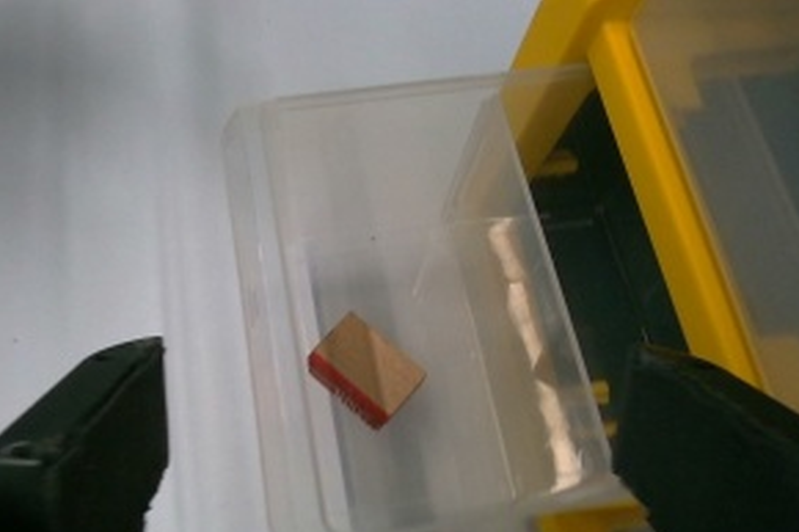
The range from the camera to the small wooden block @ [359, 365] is 8 inches.
